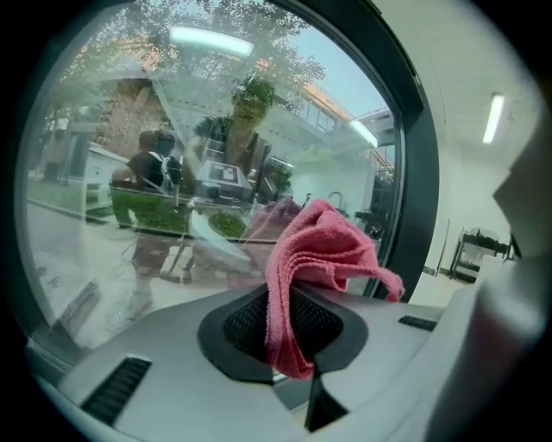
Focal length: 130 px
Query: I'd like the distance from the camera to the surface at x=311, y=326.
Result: approx. 2.7 inches
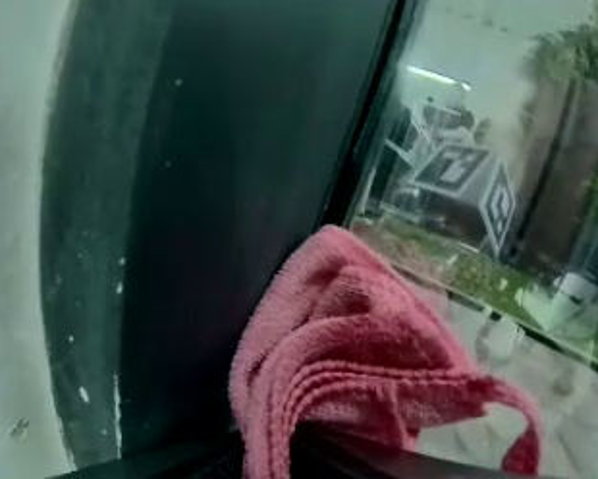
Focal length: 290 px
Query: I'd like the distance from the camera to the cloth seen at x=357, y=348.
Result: approx. 3.8 inches
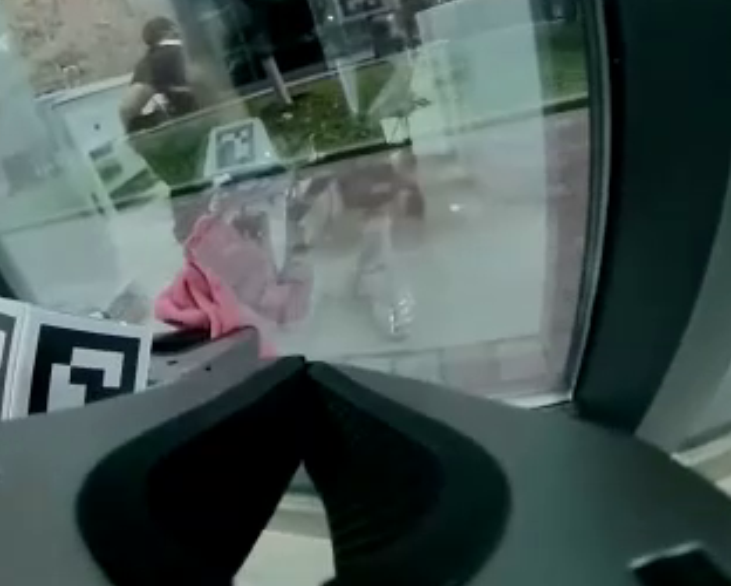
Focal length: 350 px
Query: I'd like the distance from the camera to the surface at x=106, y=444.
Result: approx. 2.2 inches
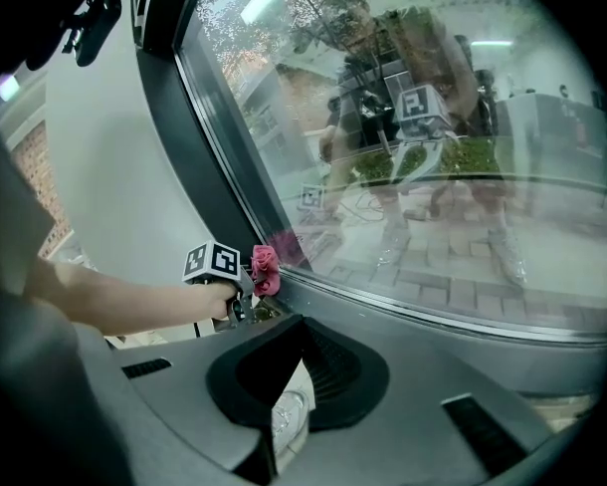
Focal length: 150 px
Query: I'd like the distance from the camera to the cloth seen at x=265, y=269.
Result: approx. 14.2 inches
